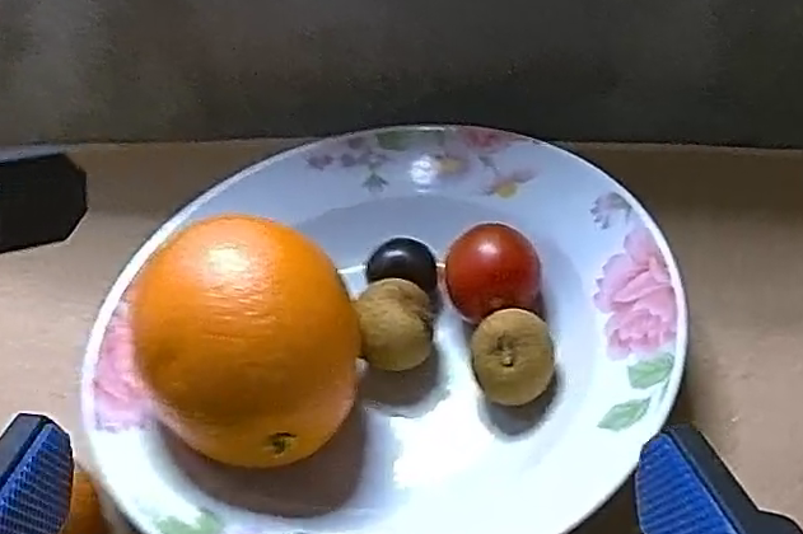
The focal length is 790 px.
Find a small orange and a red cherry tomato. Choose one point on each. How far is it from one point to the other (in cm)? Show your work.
Small orange: at (241, 312), depth ≈ 19.3 cm
Red cherry tomato: at (488, 271), depth ≈ 23.0 cm
Difference across the image ≈ 6.8 cm
Depth difference = 23.0 - 19.3 = 3.7 cm
Distance = sqrt(difference across the image^2 + depth difference^2) = sqrt(6.8^2 + 3.7^2) = 7.7 cm
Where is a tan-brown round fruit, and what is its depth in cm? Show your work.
Location: (509, 346)
Edges: (512, 309), (512, 406)
Apparent span = 406 - 309 = 97 px
Real span ≈ 2.7 cm
Depth = focal length * real span / apparent span = 790 * 2.7 / 97 = 22.0 cm
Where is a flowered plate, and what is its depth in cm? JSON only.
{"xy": [439, 490], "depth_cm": 20.3}
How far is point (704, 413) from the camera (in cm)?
20.4
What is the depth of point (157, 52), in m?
0.303
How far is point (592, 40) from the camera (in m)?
0.260
